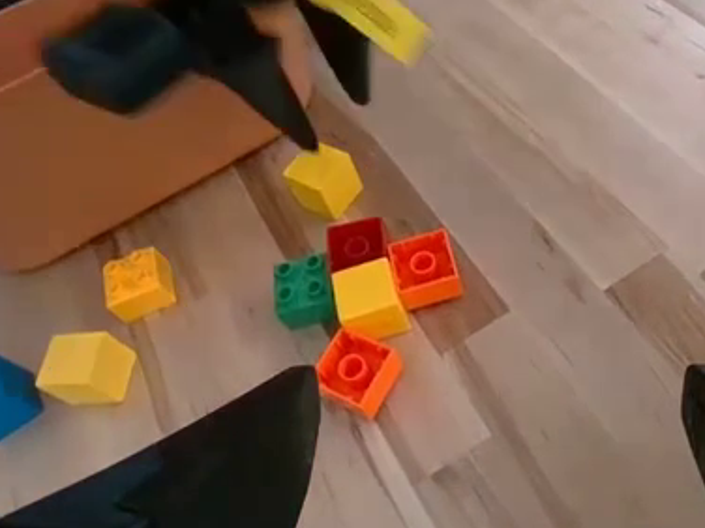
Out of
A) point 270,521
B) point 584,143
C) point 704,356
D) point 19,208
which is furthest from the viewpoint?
point 19,208

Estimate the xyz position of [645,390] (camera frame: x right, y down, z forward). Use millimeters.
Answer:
(136, 59, 262)

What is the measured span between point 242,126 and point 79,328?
156mm

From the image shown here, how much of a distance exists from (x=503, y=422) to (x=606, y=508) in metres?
0.059

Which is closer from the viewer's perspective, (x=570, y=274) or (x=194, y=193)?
(x=570, y=274)

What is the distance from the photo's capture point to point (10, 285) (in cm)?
42.7

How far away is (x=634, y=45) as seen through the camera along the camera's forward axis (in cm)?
38.1

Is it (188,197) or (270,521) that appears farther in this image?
(188,197)

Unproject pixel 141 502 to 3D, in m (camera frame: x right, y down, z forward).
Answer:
(-0.021, 0.024, 0.064)

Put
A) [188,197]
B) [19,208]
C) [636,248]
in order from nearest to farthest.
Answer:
1. [636,248]
2. [19,208]
3. [188,197]

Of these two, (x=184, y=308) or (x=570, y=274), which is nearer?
(x=570, y=274)

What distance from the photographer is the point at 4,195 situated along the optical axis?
1.218 ft

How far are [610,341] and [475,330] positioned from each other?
0.067 m

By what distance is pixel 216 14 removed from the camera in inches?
9.54

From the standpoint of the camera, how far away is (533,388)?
28.0 cm

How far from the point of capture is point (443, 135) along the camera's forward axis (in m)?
0.388

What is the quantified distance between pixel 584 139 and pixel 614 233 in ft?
0.233

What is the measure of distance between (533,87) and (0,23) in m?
0.341

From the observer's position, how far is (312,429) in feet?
0.348

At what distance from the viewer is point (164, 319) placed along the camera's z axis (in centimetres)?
37.3

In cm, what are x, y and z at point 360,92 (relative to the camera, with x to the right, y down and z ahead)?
(0.6, -8.7, 31.4)

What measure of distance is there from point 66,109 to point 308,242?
141 millimetres

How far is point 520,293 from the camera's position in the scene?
31.0cm
